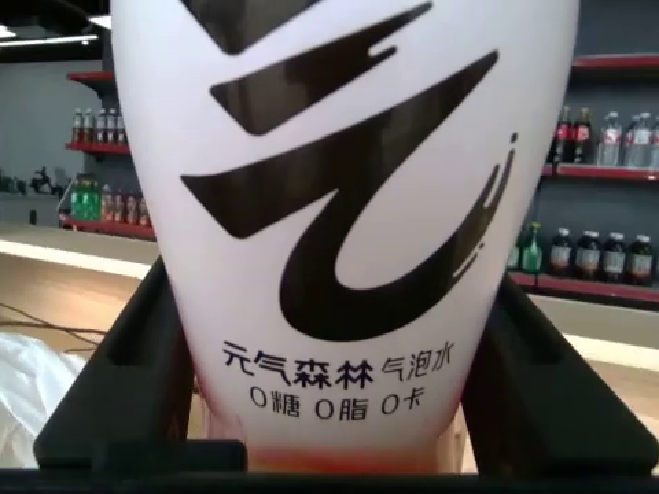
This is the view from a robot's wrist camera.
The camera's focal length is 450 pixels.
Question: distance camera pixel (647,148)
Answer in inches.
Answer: It's 63.5in away.

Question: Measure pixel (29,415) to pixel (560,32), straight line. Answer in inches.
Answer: Best guess: 18.6in.

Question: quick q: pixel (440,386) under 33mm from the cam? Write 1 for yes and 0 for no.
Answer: 0

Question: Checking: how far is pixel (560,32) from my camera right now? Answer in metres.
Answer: Roughly 0.059m from the viewpoint.

